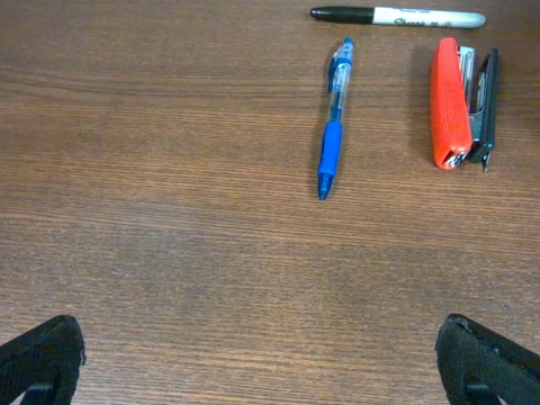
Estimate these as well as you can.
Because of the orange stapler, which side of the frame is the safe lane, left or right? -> left
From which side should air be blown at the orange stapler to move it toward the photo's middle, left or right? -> right
